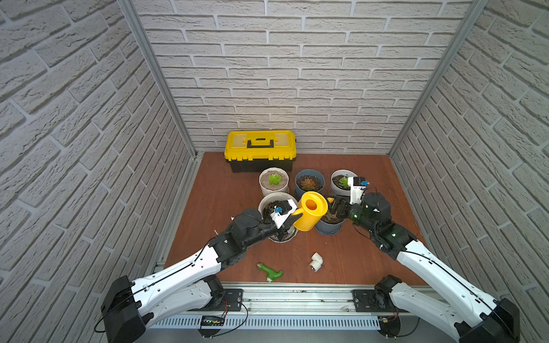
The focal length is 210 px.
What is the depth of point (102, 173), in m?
0.624
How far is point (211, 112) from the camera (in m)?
1.054
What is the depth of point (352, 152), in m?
1.264
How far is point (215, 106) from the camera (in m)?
1.033
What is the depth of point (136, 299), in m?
0.414
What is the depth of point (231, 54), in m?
0.840
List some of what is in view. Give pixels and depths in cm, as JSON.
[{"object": "green spray nozzle", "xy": [272, 275], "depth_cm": 79.9}, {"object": "yellow black plastic toolbox", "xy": [246, 151], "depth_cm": 101.7}, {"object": "white PVC elbow fitting", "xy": [317, 261], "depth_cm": 82.1}]
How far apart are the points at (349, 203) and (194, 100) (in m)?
0.854
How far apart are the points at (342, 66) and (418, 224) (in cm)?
82.9
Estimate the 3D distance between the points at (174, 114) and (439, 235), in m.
1.337
